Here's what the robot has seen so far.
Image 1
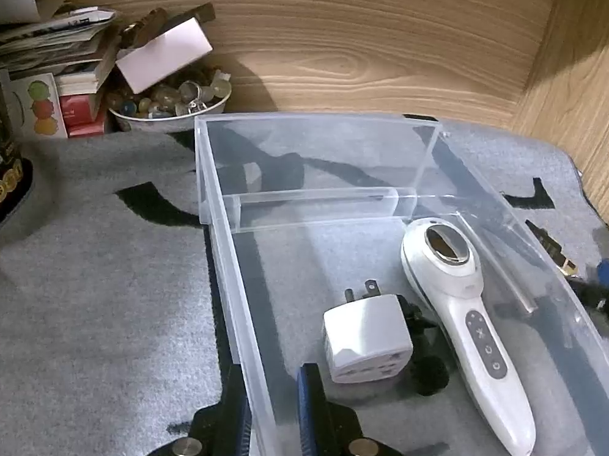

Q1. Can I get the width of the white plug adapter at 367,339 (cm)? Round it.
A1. 4 cm.

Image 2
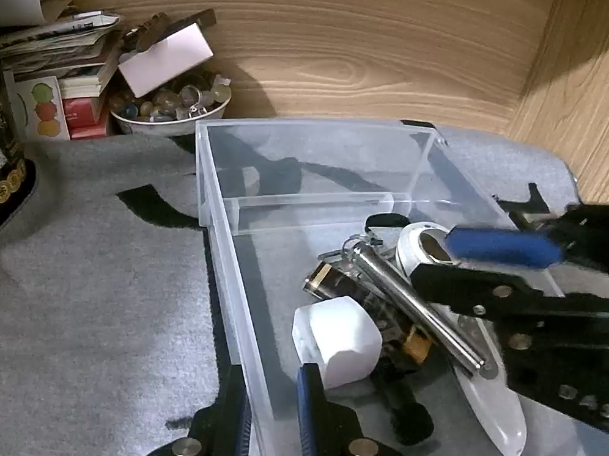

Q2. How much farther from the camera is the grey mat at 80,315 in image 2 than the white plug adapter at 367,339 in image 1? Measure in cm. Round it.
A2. 4 cm.

